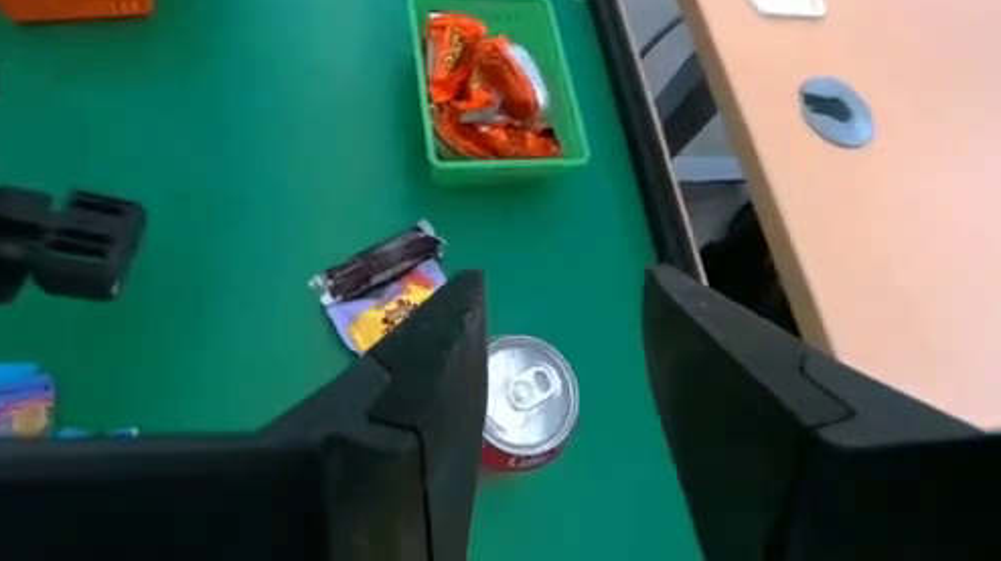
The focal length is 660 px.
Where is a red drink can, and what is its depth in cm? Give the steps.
Position in the image: (531, 406)
Edge pixels: (527, 468), (536, 339)
Span in the image = √((536 - 527)² + (468 - 339)²) = 129 px
Real span ≈ 5.8 cm
Depth = focal length × real span / span in the image = 660 × 5.8 / 129 = 29.7 cm
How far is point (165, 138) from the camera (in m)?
0.45
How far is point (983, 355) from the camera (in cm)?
50.9
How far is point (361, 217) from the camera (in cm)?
45.5
